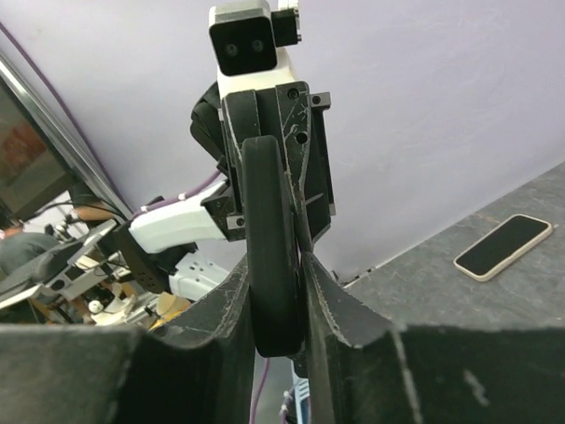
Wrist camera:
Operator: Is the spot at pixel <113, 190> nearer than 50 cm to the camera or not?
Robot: nope
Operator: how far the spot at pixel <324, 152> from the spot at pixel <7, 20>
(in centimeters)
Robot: 73.2
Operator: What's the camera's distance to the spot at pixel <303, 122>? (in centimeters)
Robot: 23.1
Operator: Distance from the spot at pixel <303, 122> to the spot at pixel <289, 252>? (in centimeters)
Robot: 13.7
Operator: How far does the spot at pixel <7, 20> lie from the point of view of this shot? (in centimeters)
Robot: 65.9
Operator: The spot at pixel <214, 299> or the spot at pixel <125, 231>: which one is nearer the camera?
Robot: spot at pixel <214, 299>
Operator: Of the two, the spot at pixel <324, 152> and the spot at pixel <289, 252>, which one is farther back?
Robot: spot at pixel <324, 152>
